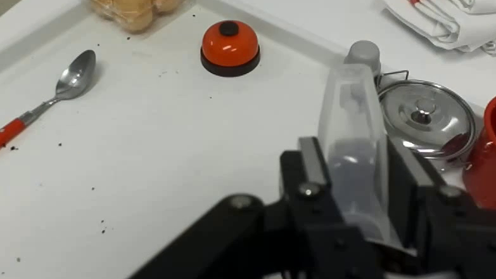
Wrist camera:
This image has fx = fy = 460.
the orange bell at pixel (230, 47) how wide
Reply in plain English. About 0.065 m across.
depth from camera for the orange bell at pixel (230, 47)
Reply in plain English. Around 0.510 m.
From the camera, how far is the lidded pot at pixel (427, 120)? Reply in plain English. 0.428 m.
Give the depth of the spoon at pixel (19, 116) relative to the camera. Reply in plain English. About 0.497 m from the camera.
